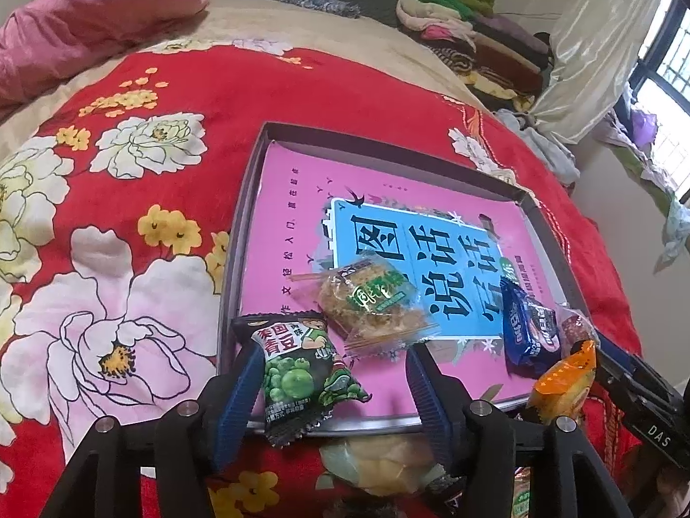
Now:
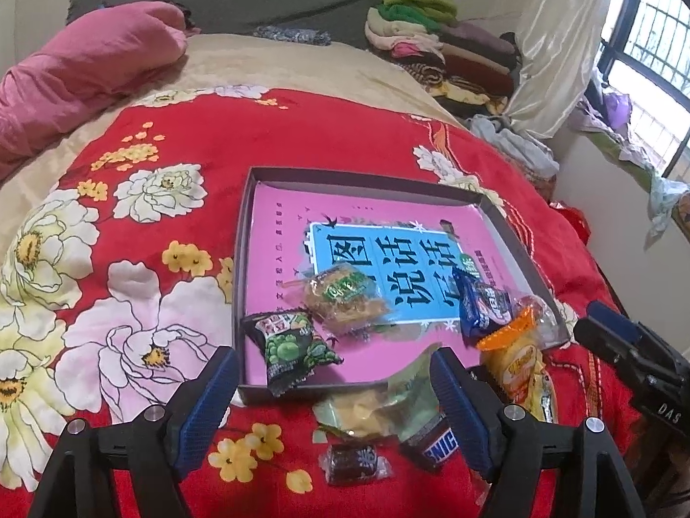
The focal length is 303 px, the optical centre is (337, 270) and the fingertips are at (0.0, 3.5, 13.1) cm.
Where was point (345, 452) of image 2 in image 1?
[359, 510]
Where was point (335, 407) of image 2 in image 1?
[353, 458]
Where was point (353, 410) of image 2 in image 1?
[379, 466]
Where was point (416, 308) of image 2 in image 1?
[453, 320]
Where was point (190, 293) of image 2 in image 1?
[169, 276]
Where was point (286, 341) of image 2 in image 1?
[296, 368]
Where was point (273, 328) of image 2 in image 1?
[277, 344]
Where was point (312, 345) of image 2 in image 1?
[332, 376]
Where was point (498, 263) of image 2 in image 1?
[538, 273]
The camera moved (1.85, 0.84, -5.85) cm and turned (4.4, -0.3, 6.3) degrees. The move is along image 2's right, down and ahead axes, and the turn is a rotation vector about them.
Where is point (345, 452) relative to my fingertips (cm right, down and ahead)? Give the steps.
Same point in image 1: (359, 510)
Lens distortion: too large to triangulate
Depth by eye ≈ 15.7 cm
Right of the camera ≈ 0.4 cm
Down from the camera ≈ 10.8 cm
Offset = (right, down, depth) − fingertips = (0.4, 10.8, 15.7) − (0.0, 3.5, 13.1) = (0.4, 7.3, 2.6) cm
Is that point where the fingertips would close? no
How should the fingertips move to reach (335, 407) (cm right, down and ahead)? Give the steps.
Same point in image 1: (353, 458)
Lens distortion: too large to triangulate
Depth by eye ≈ 16.8 cm
Right of the camera ≈ -0.2 cm
Down from the camera ≈ 8.2 cm
Offset = (right, down, depth) − fingertips = (-0.2, 8.2, 16.8) − (0.0, 3.5, 13.1) = (-0.2, 4.7, 3.7) cm
Is that point where the fingertips would close? no
